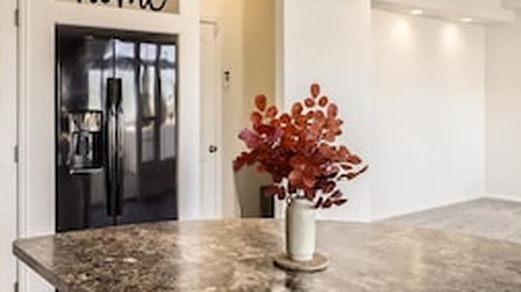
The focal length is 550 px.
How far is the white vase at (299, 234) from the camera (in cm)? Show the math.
Opposite edges: (300, 198), (300, 262)
Real span: about 18.9 cm
Apparent span = 262 - 198 = 64 px
Depth = focal length * real span / apparent span = 550 * 18.9 / 64 = 162.4 cm
